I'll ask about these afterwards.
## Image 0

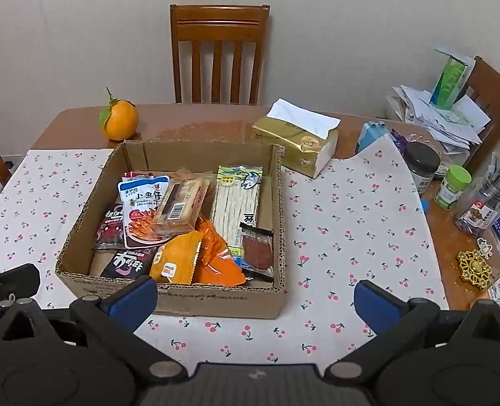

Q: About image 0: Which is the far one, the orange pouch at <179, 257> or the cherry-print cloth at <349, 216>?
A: The cherry-print cloth.
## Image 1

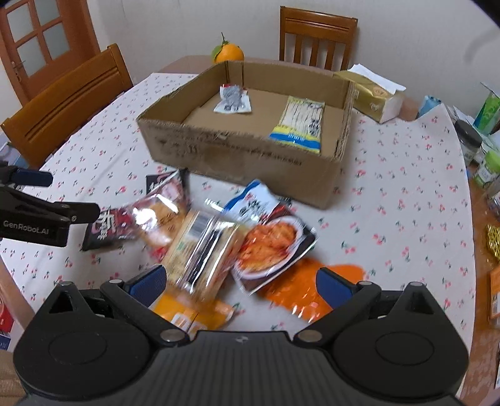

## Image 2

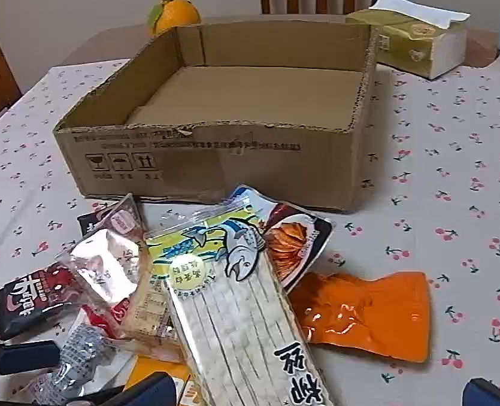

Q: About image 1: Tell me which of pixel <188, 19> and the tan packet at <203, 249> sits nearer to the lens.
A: The tan packet at <203, 249>.
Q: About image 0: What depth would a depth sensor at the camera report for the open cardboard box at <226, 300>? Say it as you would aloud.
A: Thirty-one centimetres.
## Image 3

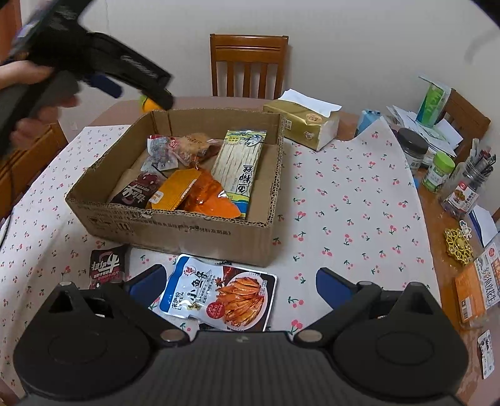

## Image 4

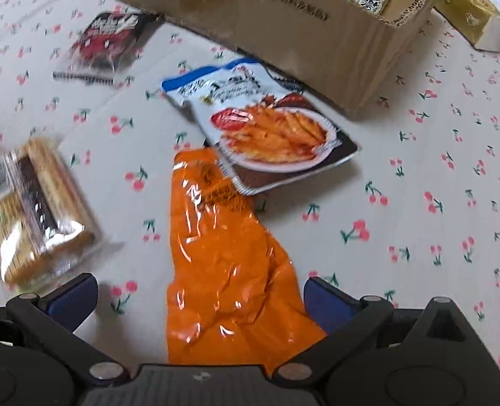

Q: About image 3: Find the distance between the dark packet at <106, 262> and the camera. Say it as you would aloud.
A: Twenty-five centimetres.
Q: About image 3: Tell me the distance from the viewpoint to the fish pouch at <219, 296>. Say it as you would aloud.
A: Twenty-three centimetres.
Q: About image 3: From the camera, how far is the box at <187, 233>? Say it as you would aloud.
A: Twenty-three centimetres.
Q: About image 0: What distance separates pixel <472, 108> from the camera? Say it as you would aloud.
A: One hundred five centimetres.
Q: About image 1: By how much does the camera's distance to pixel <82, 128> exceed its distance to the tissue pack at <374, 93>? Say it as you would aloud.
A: Eight centimetres.
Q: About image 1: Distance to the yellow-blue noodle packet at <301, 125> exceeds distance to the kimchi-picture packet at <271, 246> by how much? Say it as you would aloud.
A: Eleven centimetres.
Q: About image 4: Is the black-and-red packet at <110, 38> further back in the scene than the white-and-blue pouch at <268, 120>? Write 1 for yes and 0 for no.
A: 1
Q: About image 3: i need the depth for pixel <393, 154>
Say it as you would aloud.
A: Thirty-six centimetres.
